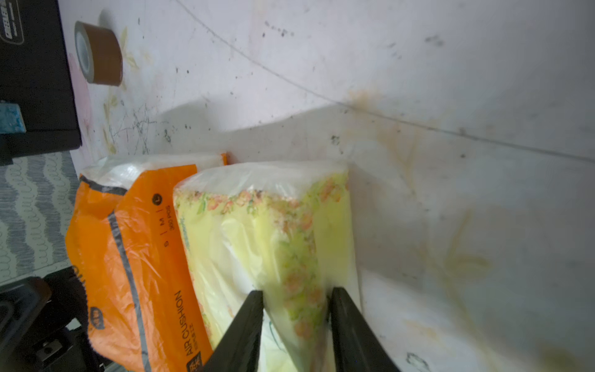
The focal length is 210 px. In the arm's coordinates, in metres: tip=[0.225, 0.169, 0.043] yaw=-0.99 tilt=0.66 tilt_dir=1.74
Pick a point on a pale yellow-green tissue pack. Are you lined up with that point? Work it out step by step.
Pale yellow-green tissue pack: at (265, 216)
Where the gripper would land if it went straight down: (296, 300)
Error right in the picture: about -0.002 m
Error up in the picture: about 0.042 m
Picture right, in the arm's axes = (cos(yaw), sin(yaw)) = (cos(-0.99), sin(-0.99)) = (0.549, -0.836)
Picture up, in the arm's axes = (-sin(yaw), cos(yaw)) = (0.836, 0.549)
Move = error right * picture right + error up * picture up = -0.002 * (0.549, -0.836) + 0.042 * (0.836, 0.549) = (0.034, 0.025) m
New position = tip + move = (0.225, 0.169) + (0.034, 0.025) = (0.259, 0.194) m
Length of the move = sqrt(0.034^2 + 0.025^2) = 0.042 m
Lined up (within 0.02 m)? 0.042 >= 0.02, so no
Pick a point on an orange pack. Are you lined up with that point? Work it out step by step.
Orange pack: at (125, 248)
Where the gripper would land if it went straight down: (296, 300)
Error right in the picture: about -0.088 m
Error up in the picture: about 0.012 m
Picture right, in the arm's axes = (cos(yaw), sin(yaw)) = (cos(-0.99), sin(-0.99)) = (0.549, -0.836)
Picture up, in the arm's axes = (-sin(yaw), cos(yaw)) = (0.836, 0.549)
Move = error right * picture right + error up * picture up = -0.088 * (0.549, -0.836) + 0.012 * (0.836, 0.549) = (-0.038, 0.080) m
New position = tip + move = (0.225, 0.169) + (-0.038, 0.080) = (0.187, 0.249) m
Length of the move = sqrt((-0.038)^2 + 0.080^2) = 0.089 m
Lined up (within 0.02 m)? 0.089 >= 0.02, so no
